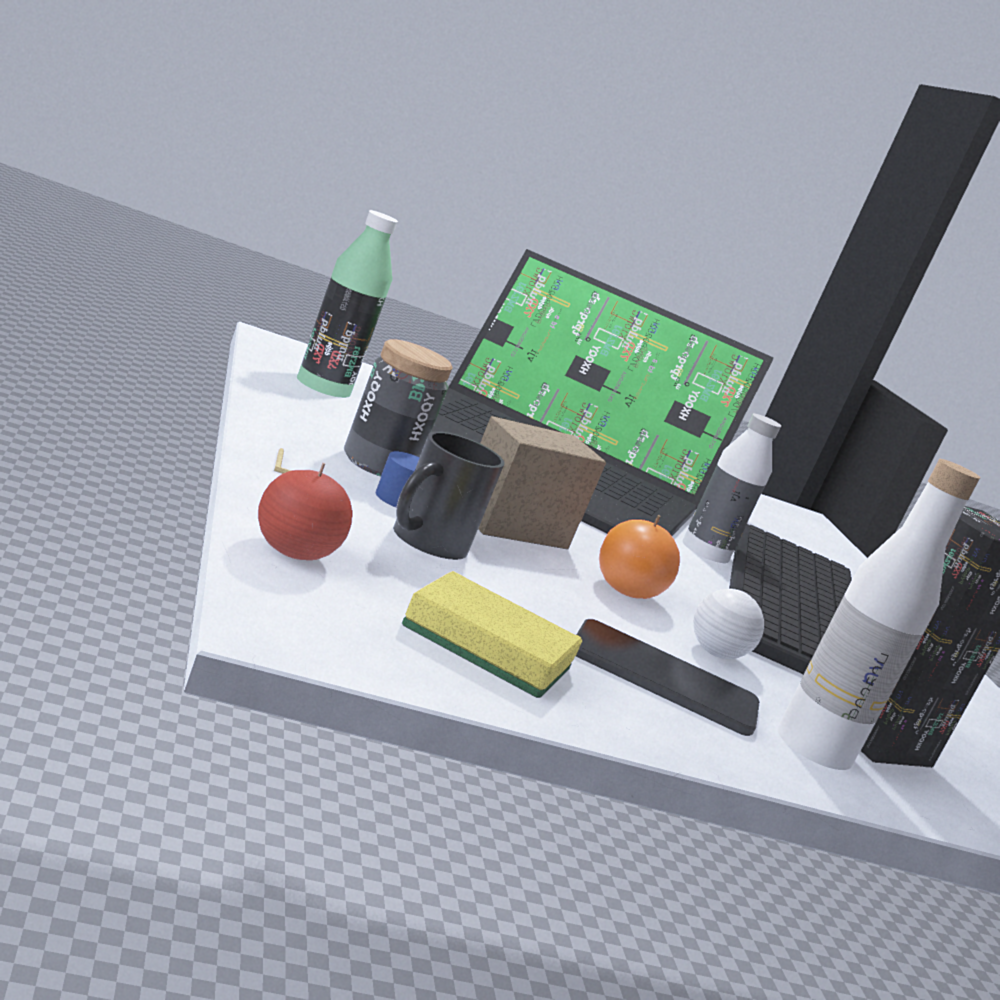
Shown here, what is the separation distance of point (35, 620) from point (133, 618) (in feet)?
0.58

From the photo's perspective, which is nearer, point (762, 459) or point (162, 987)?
point (762, 459)

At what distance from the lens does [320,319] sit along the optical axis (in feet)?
4.31

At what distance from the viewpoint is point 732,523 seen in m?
1.28

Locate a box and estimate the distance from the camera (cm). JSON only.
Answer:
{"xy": [539, 484], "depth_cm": 111.2}

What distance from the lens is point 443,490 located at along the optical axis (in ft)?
3.30

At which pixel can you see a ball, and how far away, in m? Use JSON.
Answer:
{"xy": [728, 623], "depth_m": 1.020}

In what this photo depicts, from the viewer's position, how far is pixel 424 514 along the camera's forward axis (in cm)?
101.4

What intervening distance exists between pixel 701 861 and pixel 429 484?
1374 mm

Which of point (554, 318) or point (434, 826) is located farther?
point (434, 826)

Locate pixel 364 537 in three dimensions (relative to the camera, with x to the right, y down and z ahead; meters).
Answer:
(-0.105, 0.029, 1.003)

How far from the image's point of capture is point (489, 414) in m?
1.45

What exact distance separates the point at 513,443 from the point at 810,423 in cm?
336.9

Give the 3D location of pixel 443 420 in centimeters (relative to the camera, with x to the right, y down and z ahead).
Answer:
(-6.0, -8.4, 135.7)

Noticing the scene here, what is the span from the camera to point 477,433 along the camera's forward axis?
1.36m

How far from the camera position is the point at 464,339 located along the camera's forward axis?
543.2 centimetres

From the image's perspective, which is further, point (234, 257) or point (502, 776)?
point (234, 257)

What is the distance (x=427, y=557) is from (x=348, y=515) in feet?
0.41

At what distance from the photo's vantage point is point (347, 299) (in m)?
1.29
